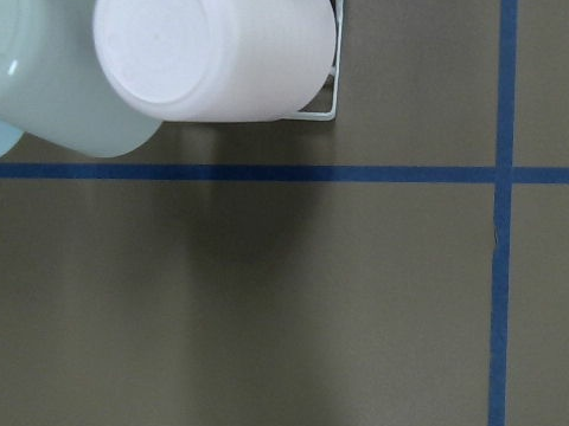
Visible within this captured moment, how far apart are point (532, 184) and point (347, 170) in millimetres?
110

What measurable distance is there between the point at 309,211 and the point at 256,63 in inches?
6.13

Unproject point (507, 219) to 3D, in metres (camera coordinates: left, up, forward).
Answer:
(-0.133, -0.004, 0.325)

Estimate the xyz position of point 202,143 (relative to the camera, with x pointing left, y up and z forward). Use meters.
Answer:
(0.052, 0.044, 0.346)

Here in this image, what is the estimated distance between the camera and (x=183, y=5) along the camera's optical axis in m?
0.18

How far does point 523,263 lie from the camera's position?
12.73 inches

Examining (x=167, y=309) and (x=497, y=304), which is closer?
(x=497, y=304)

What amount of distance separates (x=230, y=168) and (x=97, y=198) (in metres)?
0.09

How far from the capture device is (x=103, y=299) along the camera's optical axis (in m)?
0.35

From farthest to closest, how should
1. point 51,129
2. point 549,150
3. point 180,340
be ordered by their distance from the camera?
point 180,340
point 549,150
point 51,129

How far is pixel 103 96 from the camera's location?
0.22 meters

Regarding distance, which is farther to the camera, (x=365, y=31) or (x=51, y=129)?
(x=365, y=31)

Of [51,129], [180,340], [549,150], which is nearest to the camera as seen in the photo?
[51,129]

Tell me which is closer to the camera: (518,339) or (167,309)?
(518,339)

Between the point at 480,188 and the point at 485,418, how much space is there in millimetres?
138

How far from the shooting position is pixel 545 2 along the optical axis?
323 mm

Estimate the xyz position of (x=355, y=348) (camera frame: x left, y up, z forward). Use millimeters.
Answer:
(-43, -83, 334)

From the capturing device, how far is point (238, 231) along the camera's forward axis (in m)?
0.34

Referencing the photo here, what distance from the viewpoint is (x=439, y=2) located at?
33.1 centimetres

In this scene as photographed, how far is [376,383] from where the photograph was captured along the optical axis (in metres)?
0.33

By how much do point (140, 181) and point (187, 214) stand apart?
1.47 inches

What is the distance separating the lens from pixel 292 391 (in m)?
0.34

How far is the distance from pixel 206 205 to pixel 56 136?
0.12 m
